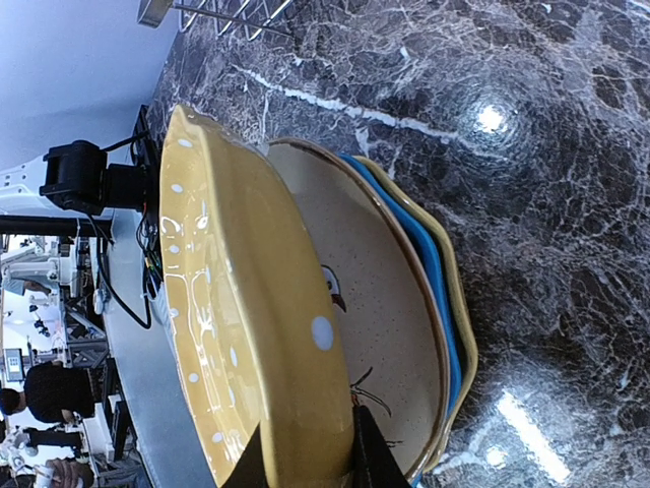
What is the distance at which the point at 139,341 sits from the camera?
1.636 ft

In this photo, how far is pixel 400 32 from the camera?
0.168m

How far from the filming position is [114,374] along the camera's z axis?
0.676 m

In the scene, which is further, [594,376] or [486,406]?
[486,406]

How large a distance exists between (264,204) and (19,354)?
3.628 m

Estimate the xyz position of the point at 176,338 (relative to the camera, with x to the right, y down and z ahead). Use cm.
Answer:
(-9.2, 6.1, 21.1)

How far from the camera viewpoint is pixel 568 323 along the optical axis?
0.360ft

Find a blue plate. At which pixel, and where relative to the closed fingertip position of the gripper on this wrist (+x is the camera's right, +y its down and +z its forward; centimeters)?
(436, 276), offset (4.2, -4.1, 2.3)

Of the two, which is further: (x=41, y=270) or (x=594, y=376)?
(x=41, y=270)

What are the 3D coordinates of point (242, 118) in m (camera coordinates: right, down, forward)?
(-0.064, -0.109, 0.284)

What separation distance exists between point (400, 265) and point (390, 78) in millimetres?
113

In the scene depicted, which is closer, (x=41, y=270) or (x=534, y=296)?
(x=534, y=296)

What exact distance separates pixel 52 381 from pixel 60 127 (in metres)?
2.300

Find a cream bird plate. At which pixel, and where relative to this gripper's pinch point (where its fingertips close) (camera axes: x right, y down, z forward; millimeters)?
(381, 295), offset (25, -33, 36)

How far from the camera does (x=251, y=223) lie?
0.069 m

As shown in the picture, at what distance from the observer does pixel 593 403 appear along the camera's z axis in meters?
0.097

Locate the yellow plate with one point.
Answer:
[229,306]

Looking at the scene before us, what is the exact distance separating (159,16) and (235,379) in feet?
0.718

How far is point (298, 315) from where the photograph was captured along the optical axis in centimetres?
6.5

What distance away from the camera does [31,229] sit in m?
0.567
